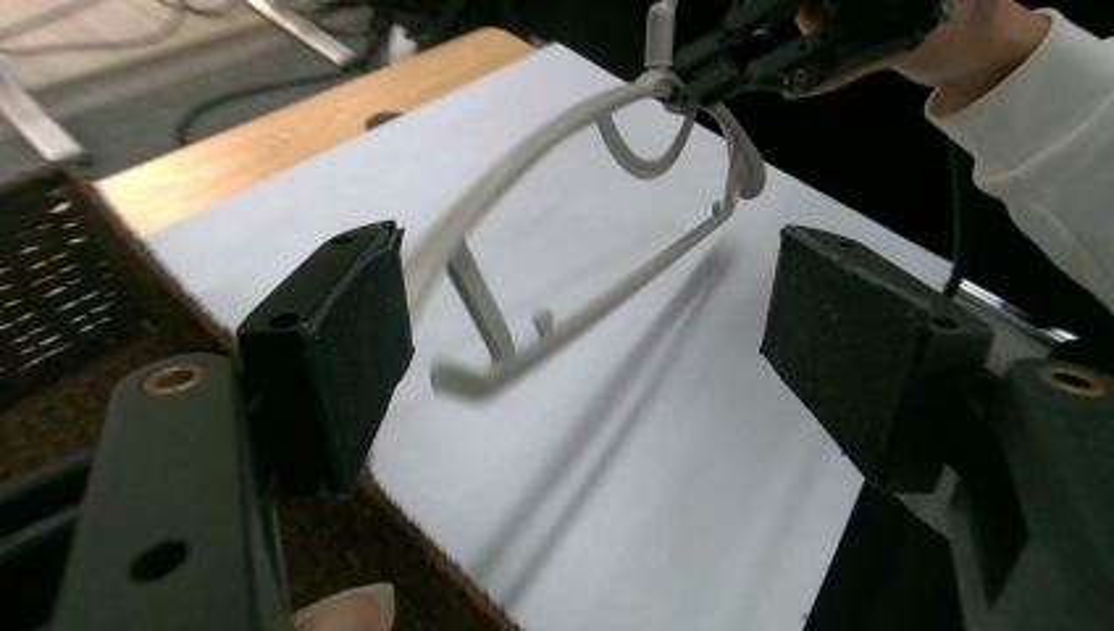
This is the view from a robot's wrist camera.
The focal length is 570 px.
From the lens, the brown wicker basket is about 331 mm away.
